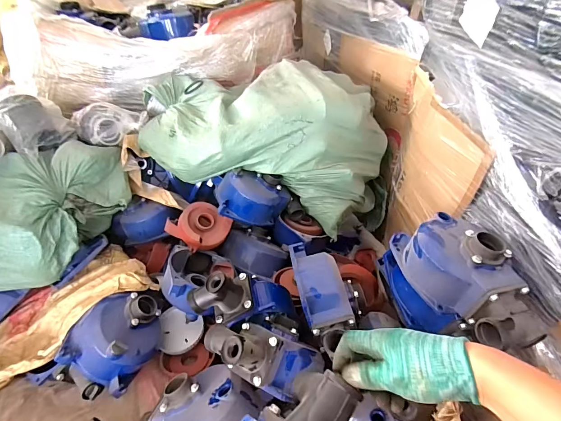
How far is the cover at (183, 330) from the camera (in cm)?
93.2
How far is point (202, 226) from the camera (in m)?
1.006
